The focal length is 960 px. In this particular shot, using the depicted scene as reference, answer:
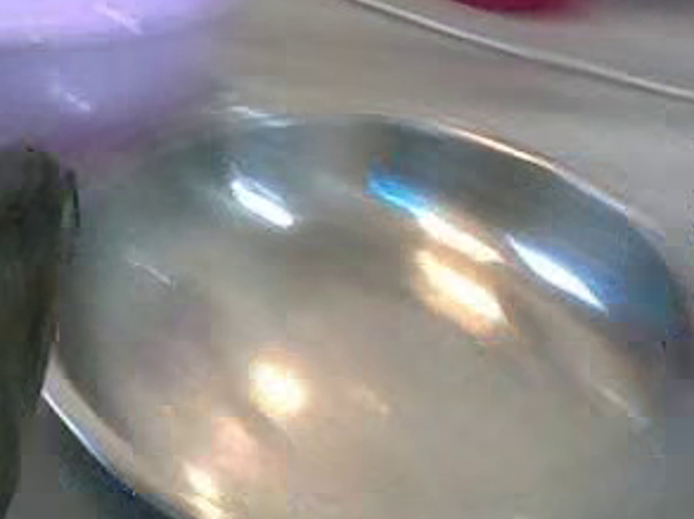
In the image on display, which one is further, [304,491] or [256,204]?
[256,204]

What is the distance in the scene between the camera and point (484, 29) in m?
0.441

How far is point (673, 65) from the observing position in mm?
437

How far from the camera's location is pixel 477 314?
0.246 meters

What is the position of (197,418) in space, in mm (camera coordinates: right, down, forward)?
(-32, 33, 206)

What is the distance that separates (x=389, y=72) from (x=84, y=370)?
0.230 m

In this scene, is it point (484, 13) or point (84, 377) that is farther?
point (484, 13)

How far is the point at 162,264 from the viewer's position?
232 mm

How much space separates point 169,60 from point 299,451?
0.101 m

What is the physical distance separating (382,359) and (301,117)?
0.242 ft

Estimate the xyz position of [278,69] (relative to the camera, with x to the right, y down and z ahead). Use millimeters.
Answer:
(-27, -75, 374)

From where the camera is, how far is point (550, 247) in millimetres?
255

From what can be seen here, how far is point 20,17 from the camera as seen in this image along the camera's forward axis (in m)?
0.311

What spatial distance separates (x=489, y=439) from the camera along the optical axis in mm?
218

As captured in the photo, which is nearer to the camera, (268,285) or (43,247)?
(43,247)

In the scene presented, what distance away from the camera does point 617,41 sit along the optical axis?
0.454 m

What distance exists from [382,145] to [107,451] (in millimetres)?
134

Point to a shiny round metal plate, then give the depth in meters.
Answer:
[394,342], 0.239 meters
